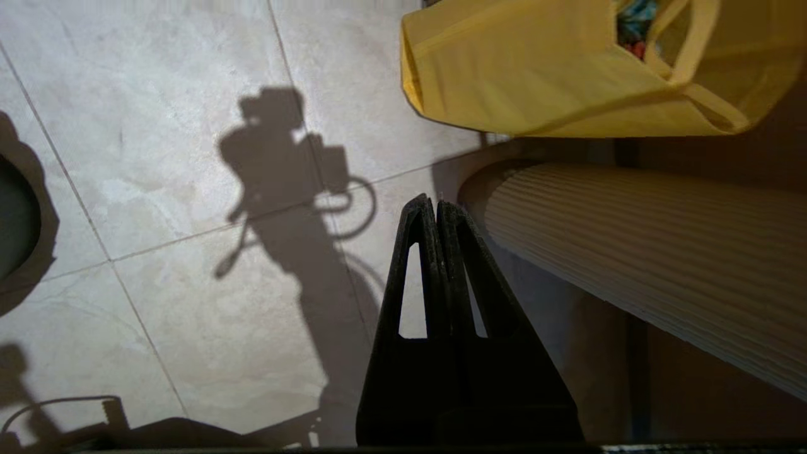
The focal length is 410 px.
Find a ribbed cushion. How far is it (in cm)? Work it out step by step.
Location: (630, 252)
Endpoints: (628, 311), (695, 178)
Size in pixels = √((695 - 628)² + (311 - 178)²) = 149 px
Physical size ≈ 14.8 cm
Distance = focal length × physical size / size in pixels = 410 × 14.8 / 149 = 40.7 cm
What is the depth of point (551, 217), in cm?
49.8
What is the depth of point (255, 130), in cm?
56.2
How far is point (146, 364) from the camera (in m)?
0.59
